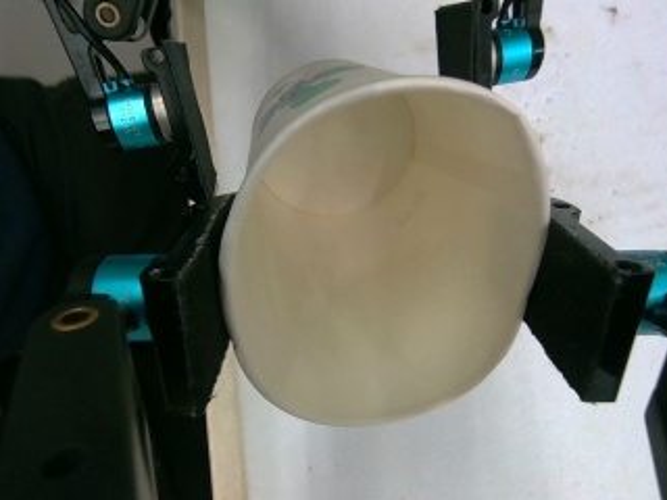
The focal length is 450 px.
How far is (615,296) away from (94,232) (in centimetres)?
35.2

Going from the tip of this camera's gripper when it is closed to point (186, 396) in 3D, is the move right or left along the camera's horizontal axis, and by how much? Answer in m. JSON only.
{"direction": "left", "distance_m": 0.036}

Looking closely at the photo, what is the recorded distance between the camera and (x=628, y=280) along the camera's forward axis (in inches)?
2.86

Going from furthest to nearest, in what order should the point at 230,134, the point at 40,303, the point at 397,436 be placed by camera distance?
the point at 40,303, the point at 230,134, the point at 397,436

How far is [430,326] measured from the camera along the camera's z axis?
116 millimetres

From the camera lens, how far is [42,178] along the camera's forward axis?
0.333m

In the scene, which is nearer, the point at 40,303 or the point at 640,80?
the point at 640,80

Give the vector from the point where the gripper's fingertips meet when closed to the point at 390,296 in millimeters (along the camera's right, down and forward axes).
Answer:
(6, 7, 16)

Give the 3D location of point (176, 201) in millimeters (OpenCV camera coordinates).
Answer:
(-123, -38, 355)

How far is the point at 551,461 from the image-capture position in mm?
215

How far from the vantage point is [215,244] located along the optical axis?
0.287ft

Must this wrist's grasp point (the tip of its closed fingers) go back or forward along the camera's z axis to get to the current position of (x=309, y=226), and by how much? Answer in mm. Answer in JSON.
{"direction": "forward", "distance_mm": 47}

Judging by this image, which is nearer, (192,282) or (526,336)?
(192,282)

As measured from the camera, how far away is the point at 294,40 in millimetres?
263

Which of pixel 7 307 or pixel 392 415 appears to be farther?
pixel 7 307

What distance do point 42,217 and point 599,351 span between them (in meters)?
0.354

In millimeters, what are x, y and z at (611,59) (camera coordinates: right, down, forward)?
(175, -120, 280)

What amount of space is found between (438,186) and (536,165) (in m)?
0.045

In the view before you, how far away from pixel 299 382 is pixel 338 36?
229 mm

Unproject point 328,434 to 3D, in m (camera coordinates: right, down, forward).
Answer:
(-0.002, 0.086, 0.210)

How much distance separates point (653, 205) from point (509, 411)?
147 millimetres

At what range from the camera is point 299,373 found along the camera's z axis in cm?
9.9

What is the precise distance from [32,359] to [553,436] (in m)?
0.229

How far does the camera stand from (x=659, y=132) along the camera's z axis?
0.269 meters

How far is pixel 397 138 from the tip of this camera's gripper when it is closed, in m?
0.057

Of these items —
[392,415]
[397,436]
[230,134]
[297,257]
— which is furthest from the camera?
[230,134]

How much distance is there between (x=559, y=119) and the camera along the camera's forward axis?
26.5 cm
